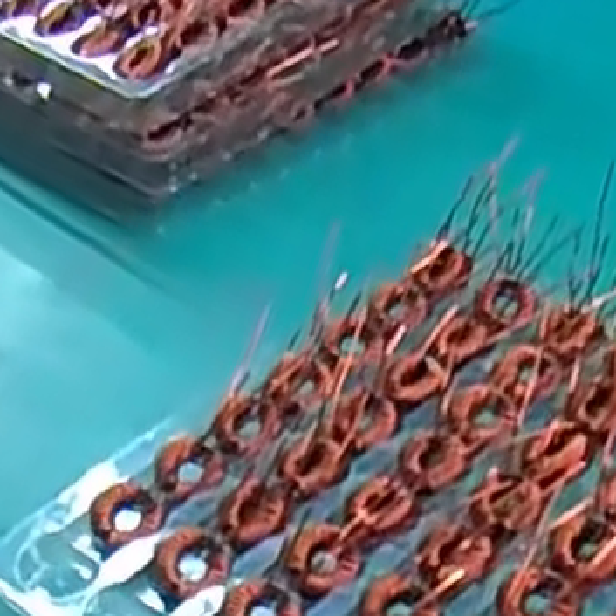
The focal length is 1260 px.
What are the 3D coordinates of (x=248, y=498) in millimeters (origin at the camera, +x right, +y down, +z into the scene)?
(-23, 72, 480)

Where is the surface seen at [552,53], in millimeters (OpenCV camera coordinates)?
(152, -159, 799)

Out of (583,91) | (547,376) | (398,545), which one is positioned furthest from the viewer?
(583,91)

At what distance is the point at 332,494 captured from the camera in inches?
19.06

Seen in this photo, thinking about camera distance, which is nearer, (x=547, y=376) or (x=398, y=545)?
(x=398, y=545)

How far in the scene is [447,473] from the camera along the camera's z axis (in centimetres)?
49.2

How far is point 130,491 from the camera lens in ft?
1.583

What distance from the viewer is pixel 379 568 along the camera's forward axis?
456mm

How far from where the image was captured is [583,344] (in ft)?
1.780

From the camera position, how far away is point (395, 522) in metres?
0.473

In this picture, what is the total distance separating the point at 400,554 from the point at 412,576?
0.011 m

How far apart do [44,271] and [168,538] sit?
207 millimetres

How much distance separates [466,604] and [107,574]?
0.128 m

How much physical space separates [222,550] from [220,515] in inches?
0.62

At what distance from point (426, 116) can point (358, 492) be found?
33.0 cm

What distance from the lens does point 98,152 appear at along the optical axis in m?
0.663

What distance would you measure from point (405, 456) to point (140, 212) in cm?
22.7

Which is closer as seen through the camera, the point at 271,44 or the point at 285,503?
the point at 285,503

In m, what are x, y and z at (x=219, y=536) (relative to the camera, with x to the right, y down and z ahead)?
(-0.033, 0.084, 0.465)

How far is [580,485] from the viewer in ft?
1.588

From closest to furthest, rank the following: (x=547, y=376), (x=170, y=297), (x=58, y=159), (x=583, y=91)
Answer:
(x=547, y=376)
(x=170, y=297)
(x=58, y=159)
(x=583, y=91)

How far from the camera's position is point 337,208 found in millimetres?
678

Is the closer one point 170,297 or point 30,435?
point 30,435
